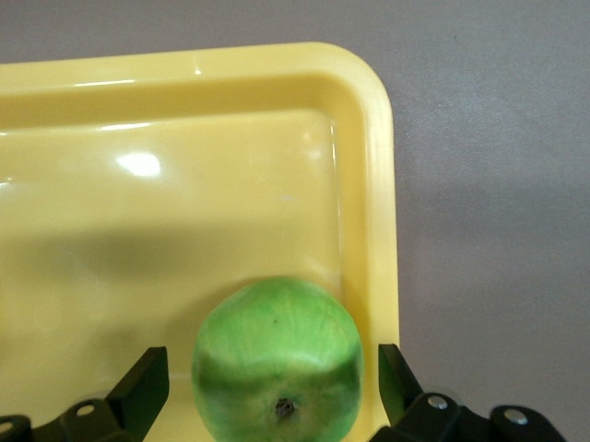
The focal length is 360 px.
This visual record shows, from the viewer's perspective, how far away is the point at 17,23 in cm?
19.1

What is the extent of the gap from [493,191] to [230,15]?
171mm

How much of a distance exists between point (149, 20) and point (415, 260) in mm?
195

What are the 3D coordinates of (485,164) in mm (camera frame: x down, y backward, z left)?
(-32, -193, -102)

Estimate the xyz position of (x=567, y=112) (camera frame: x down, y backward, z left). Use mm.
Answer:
(-59, -189, -144)

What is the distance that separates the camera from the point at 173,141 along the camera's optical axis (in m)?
0.192

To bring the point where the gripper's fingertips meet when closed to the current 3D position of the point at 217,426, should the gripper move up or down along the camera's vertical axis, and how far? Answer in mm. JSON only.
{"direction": "down", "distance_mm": 21}

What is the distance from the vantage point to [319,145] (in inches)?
7.43

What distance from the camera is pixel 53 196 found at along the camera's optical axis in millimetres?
197

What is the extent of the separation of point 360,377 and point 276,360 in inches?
1.62

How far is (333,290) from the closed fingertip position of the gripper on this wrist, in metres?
0.050

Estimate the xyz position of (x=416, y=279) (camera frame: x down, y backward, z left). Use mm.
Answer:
(32, -200, -67)

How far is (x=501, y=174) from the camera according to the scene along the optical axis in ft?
0.634

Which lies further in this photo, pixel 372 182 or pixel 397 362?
pixel 372 182

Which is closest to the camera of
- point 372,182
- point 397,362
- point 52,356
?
point 397,362

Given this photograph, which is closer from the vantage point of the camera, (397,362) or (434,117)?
(397,362)

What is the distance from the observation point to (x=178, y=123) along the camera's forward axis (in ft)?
0.623

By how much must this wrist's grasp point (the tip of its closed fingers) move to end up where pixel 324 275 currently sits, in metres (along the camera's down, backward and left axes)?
(-0.030, -0.032, -0.026)

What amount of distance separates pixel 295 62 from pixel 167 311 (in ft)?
0.491

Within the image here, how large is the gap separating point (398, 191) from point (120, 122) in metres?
0.154

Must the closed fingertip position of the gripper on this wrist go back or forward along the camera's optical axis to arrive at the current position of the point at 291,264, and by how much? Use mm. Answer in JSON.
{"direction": "forward", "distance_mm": 33}

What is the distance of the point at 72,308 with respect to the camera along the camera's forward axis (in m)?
0.204

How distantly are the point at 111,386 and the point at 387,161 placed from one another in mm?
201

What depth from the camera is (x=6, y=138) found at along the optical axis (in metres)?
0.193

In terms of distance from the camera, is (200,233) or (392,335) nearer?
(392,335)

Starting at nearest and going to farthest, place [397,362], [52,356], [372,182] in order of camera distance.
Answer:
[397,362] → [372,182] → [52,356]

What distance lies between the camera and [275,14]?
7.38 inches
